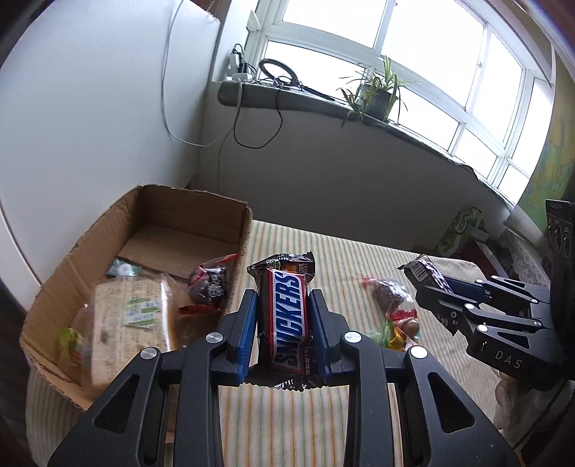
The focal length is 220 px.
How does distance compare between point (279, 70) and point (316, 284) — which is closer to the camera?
point (316, 284)

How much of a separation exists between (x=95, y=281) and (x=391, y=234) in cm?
94.6

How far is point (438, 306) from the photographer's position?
0.133m

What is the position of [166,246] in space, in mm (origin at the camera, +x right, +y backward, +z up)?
(-150, -257, -11)

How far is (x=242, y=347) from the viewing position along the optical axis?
2.83 inches

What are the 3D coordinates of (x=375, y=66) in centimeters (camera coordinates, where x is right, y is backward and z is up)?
(57.1, -97.8, 107.7)

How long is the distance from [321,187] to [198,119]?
17.77 inches

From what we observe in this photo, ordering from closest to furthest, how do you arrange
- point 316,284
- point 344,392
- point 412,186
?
point 344,392, point 316,284, point 412,186

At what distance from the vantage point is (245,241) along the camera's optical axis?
216mm

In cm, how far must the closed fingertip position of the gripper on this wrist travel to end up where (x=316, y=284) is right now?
15.6

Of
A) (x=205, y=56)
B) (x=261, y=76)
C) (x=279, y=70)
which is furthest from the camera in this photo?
(x=261, y=76)

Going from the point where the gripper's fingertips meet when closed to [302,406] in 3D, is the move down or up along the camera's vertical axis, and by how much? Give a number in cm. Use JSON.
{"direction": "down", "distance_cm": 11.6}

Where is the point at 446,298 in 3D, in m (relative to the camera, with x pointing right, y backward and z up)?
(0.123, -0.130, -0.045)

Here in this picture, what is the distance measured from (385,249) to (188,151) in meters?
0.557

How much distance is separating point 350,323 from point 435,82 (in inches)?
68.80

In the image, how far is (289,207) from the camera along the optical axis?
0.764 m

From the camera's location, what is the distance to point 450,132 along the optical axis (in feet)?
3.937

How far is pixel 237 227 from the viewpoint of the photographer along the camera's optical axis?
0.282m

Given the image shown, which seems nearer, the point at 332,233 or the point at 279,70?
the point at 332,233

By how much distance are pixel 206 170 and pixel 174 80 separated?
1.186ft

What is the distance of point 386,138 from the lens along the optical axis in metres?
0.605

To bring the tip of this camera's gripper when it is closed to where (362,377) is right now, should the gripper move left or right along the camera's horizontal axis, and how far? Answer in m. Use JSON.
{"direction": "right", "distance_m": 0.024}

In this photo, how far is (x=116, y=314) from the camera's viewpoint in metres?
0.140

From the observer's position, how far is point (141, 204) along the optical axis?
0.261 metres

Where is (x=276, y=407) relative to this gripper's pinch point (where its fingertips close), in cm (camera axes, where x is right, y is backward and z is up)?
(-0.6, -2.2, -11.2)

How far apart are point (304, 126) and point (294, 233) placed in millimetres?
413

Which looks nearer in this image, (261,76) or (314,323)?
(314,323)
